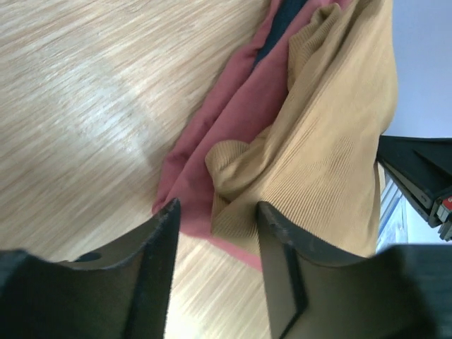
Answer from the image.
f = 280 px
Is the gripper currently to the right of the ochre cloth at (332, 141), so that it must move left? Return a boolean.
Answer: False
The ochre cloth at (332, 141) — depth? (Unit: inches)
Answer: About 6.4 in
